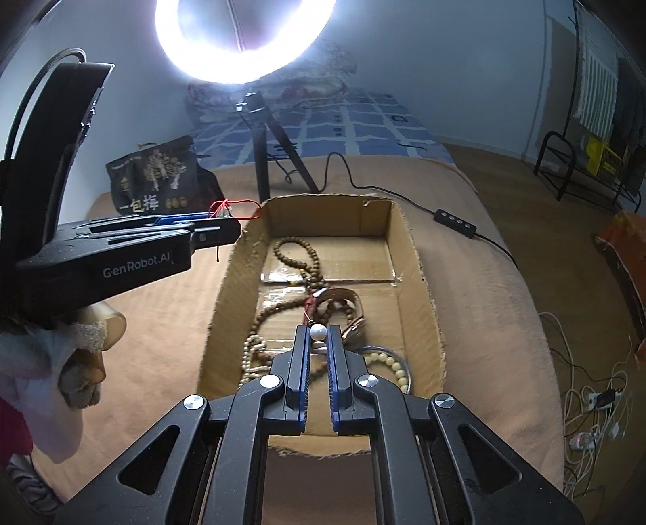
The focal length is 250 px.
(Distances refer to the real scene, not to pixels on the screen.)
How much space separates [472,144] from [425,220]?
158.3 cm

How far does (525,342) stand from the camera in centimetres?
20.6

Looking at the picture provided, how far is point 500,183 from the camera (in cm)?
105.2

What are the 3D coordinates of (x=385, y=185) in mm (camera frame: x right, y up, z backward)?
(123, 151, -420)

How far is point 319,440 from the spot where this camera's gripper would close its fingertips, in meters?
0.103

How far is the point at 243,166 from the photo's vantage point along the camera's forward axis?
0.515 meters

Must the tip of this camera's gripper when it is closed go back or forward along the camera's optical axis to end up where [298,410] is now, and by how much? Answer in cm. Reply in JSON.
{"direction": "back", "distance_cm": 6.0}

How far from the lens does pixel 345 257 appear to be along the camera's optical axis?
301 millimetres

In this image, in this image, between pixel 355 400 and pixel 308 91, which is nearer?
pixel 355 400

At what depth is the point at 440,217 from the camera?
33.8 cm

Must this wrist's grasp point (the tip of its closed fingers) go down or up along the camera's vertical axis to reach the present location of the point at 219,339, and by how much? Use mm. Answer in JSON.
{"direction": "down", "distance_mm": 23}

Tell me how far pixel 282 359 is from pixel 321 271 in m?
0.196

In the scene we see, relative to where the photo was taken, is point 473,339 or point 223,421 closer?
point 223,421

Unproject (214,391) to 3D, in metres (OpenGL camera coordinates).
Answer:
(-0.081, -0.096, -0.166)

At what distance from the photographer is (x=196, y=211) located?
35.7 cm

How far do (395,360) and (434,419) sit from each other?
0.156 meters

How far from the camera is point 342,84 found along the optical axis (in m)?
0.828

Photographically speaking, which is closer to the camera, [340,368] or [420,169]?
[340,368]

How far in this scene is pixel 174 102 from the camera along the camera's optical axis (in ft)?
2.555

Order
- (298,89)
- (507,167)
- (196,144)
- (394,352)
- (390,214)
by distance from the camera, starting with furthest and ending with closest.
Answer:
(507,167), (298,89), (196,144), (390,214), (394,352)

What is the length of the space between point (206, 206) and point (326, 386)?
318mm

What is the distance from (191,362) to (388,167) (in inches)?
18.79

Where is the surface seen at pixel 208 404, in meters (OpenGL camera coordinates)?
(-0.035, -0.044, -0.066)

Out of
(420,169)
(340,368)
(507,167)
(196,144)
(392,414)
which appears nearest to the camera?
(392,414)

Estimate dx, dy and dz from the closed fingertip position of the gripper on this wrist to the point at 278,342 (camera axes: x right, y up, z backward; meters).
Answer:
(-0.040, -0.036, -0.107)

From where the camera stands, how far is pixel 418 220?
0.351m
